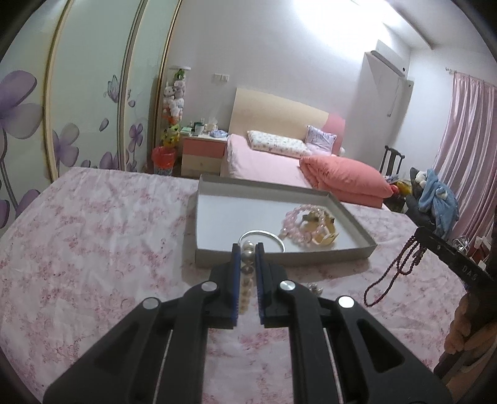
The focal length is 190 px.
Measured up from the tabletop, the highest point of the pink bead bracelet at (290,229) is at 1.6 centimeters.
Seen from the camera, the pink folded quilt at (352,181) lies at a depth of 118.7 centimeters.
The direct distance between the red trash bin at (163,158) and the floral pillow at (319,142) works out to 175.4 centimeters.
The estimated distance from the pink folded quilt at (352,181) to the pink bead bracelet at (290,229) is 109.6 centimeters.
